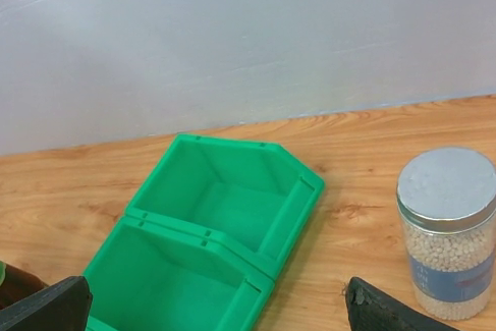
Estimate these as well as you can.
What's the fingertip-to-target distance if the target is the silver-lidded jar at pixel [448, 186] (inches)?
7.1 in
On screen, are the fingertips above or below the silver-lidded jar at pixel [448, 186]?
below
